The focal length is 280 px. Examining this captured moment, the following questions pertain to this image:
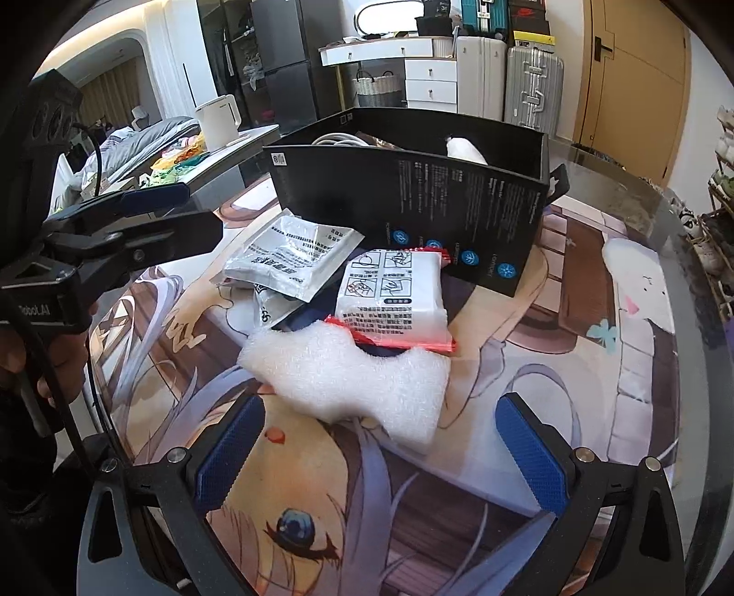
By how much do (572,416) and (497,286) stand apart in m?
0.085

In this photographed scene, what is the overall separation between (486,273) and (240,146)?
104.1 centimetres

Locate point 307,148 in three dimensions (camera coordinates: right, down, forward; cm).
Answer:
(-4.4, -10.0, 14.2)

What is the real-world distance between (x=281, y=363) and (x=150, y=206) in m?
0.158

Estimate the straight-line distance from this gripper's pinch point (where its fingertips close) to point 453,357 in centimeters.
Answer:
3.9

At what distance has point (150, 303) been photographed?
0.179 metres

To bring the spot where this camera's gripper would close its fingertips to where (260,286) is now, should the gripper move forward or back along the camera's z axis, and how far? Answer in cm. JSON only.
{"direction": "forward", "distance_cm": 2.3}

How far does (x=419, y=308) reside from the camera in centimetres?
12.2

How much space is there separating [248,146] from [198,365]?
102.6 cm

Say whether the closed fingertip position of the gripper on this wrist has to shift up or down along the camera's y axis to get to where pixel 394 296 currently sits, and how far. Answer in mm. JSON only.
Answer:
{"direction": "up", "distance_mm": 45}

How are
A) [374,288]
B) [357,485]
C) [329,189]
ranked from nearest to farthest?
[357,485] < [374,288] < [329,189]

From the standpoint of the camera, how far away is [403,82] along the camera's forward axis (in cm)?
153.3

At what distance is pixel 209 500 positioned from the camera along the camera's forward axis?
2.17 inches

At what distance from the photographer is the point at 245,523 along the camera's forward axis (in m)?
0.089

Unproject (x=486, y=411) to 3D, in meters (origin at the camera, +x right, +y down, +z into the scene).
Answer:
(0.048, 0.043, 0.116)

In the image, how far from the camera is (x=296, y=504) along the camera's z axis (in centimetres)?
9.6

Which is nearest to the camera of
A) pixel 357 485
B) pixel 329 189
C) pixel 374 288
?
pixel 357 485

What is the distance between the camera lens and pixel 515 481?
9.4cm

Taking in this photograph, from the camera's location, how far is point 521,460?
0.081 meters

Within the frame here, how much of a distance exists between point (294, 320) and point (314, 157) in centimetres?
9.8

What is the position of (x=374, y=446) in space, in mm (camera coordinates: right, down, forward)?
(-2, 55, 111)

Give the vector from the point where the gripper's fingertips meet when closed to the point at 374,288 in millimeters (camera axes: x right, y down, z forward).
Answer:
(-4, -50, 3)

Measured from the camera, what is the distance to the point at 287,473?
0.105 meters

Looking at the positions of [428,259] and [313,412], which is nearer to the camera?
[313,412]

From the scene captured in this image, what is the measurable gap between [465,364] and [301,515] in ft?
0.338

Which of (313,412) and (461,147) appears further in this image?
(461,147)

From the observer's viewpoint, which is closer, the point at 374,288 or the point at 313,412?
the point at 313,412
